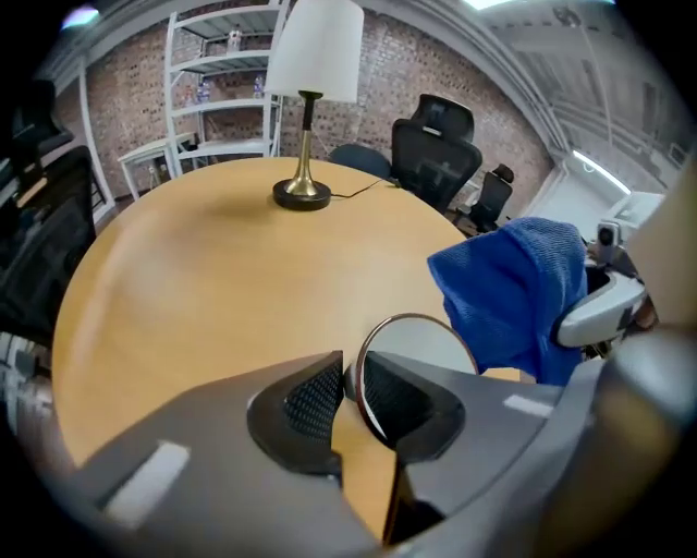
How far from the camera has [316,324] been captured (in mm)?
173

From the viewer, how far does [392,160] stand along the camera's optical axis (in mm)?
871

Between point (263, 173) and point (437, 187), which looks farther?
point (437, 187)

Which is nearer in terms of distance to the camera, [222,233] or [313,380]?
[313,380]

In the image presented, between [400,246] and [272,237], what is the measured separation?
22.8 centimetres

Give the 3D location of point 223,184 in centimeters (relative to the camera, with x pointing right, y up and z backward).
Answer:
(-33.5, 23.6, -33.9)

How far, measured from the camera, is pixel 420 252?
310 mm

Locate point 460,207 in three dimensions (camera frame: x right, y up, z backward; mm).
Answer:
(729, 441, -934)

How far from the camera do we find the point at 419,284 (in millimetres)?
249

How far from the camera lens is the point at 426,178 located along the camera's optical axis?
31.23 inches

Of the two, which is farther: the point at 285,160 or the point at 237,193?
the point at 285,160

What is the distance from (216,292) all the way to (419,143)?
100.7 cm

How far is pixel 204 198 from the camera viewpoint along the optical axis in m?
0.284

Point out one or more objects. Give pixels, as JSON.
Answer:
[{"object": "mug", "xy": [426, 342]}]

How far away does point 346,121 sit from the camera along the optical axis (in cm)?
149.5

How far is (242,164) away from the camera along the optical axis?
458 millimetres

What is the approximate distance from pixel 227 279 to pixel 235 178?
14.93 inches

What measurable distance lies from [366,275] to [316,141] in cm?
214.0
